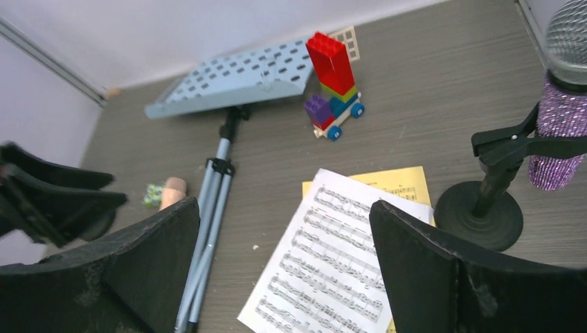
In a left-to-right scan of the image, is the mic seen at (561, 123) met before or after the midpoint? after
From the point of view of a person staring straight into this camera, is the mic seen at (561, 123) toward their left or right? left
